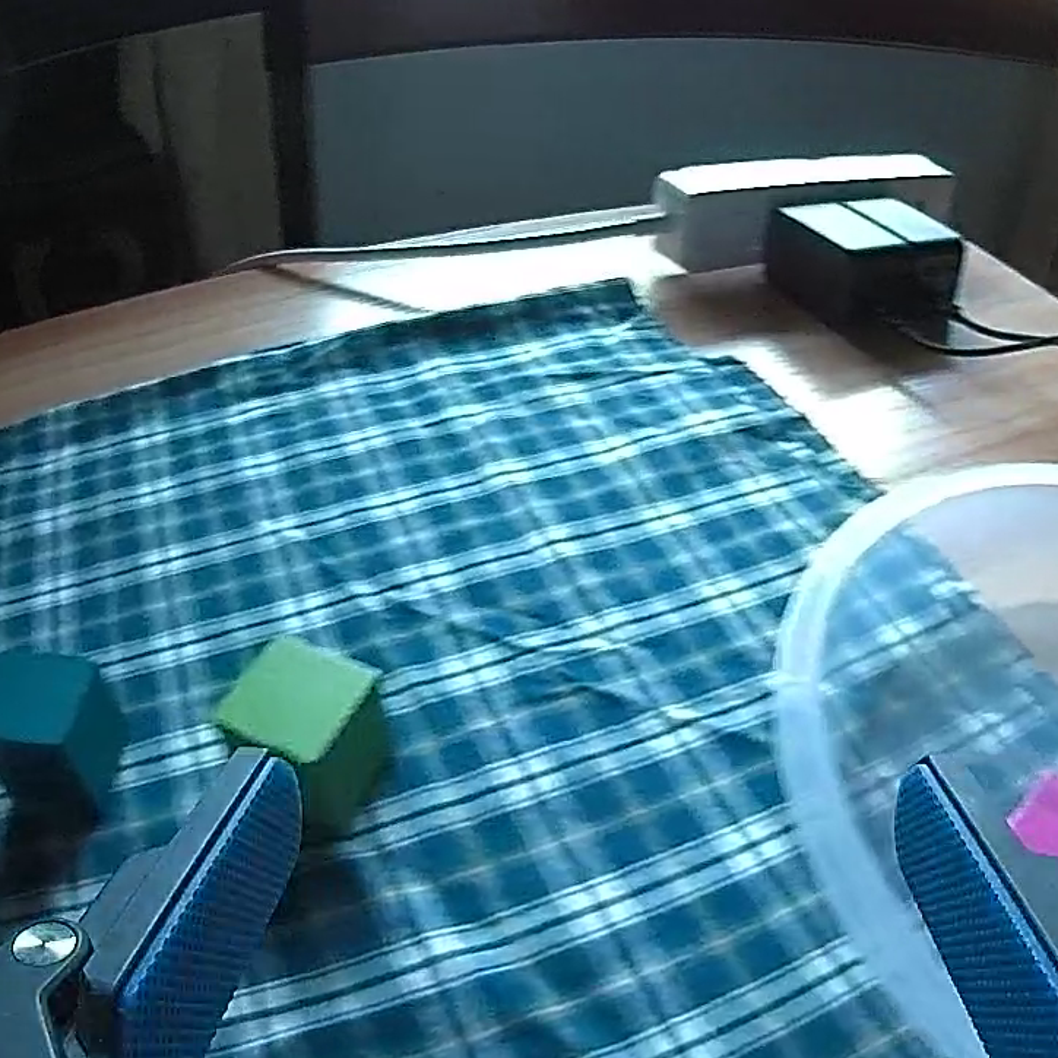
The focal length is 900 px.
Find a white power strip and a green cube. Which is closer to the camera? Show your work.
White power strip: at (713, 217), depth: about 41.1 cm
Green cube: at (307, 727), depth: about 18.5 cm
Depths: 18.5 < 41.1
Answer: green cube
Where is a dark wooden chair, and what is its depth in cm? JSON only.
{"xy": [37, 110], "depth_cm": 49.8}
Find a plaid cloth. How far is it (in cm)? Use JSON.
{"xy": [475, 519], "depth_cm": 28.5}
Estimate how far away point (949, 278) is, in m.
0.408
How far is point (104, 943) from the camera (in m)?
0.070
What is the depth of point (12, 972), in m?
0.062
